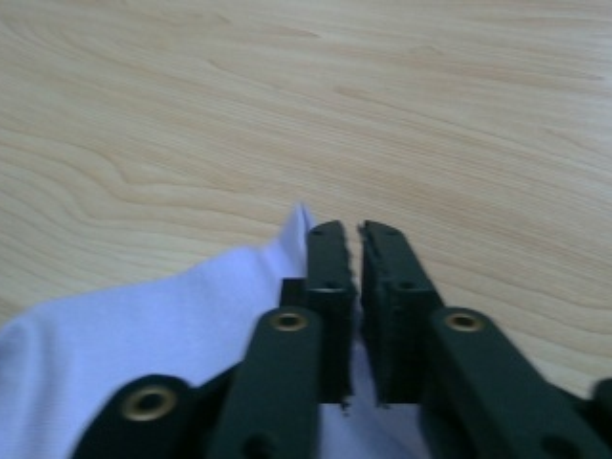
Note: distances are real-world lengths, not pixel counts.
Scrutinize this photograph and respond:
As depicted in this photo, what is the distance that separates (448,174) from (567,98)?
90 millimetres

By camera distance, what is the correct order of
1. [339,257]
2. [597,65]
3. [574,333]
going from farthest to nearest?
1. [597,65]
2. [574,333]
3. [339,257]

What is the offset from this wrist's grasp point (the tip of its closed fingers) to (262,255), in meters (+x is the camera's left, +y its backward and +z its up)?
(0.029, -0.060, -0.002)

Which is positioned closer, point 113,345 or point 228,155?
point 113,345

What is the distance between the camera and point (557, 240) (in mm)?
165

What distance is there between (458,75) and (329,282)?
0.666 feet

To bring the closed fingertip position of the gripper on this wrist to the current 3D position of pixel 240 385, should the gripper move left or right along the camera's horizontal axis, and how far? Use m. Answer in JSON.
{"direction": "left", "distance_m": 0.021}

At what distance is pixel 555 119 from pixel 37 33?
356mm

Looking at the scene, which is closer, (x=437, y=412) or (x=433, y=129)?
(x=437, y=412)

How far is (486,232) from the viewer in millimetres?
170

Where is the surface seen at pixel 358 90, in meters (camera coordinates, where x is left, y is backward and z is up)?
(-0.030, -0.236, 0.079)

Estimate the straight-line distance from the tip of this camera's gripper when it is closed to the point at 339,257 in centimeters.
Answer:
2.2

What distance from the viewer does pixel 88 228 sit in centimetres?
19.1

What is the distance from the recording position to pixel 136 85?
260 millimetres

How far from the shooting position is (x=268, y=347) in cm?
6.5

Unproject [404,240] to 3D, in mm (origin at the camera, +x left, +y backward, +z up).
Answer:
(-23, -97, -2)

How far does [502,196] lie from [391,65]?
114mm

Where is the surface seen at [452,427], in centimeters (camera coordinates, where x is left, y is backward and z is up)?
(-2.3, -6.4, -3.1)

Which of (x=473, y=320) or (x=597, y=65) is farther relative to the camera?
(x=597, y=65)

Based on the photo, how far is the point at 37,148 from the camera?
9.04 inches

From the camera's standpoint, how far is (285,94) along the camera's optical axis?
0.240 meters

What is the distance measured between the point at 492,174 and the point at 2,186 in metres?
0.242

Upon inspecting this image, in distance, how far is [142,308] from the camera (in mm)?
159

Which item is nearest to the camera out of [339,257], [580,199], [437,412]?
[437,412]

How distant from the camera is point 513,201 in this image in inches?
7.03

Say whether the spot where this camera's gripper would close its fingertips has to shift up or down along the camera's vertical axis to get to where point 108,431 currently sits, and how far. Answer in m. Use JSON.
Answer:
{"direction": "down", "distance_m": 0.017}

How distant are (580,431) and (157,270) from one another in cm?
15.7
